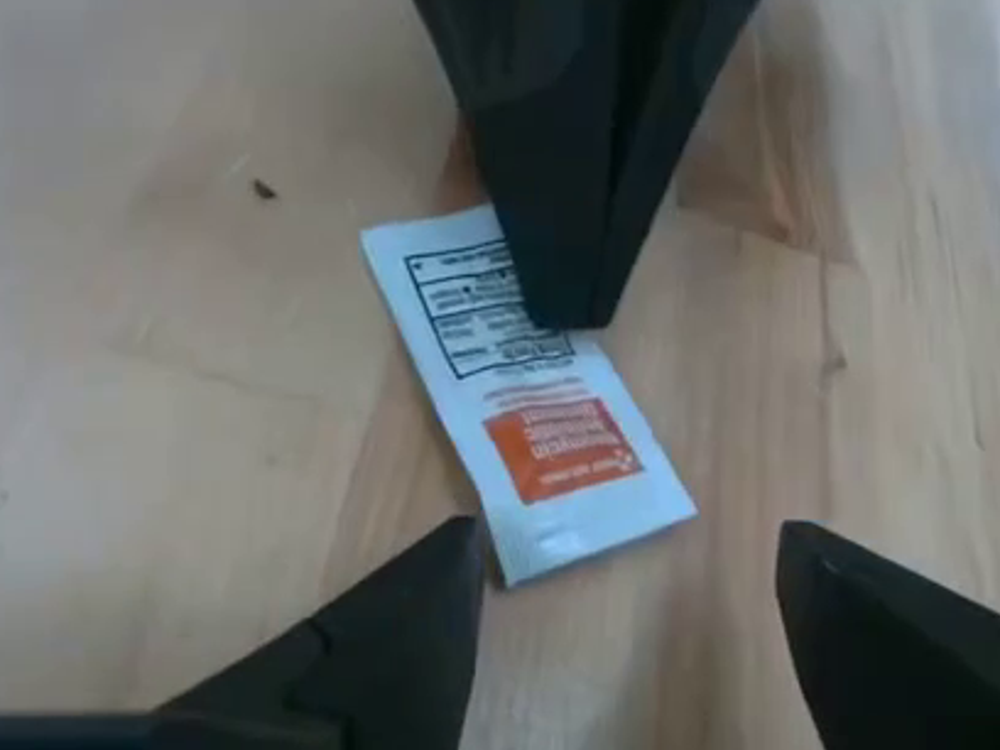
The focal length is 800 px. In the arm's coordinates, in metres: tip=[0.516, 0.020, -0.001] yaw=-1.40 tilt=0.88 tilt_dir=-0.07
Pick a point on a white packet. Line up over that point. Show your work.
White packet: pixel (545, 425)
Spot straight below the gripper: (609, 566)
Gap right in the picture ≈ -0.010 m
Gap up in the picture ≈ 0.021 m
Picture right, in the arm's axes = (cos(yaw), sin(yaw)) = (cos(-1.40), sin(-1.40)) = (0.170, -0.985)
Picture up, in the arm's axes = (-sin(yaw), cos(yaw)) = (0.985, 0.170)
Move = gap right × picture right + gap up × picture up = -0.010 × (0.170, -0.985) + 0.021 × (0.985, 0.170) = (0.019, 0.013) m
New position = tip + move = (0.516, 0.020) + (0.019, 0.013) = (0.535, 0.033) m
Distance to move = √(0.019² + 0.013²) = 0.023 m
Lined up before the move (within 0.02 m)? 0.023 ≥ 0.02, so no
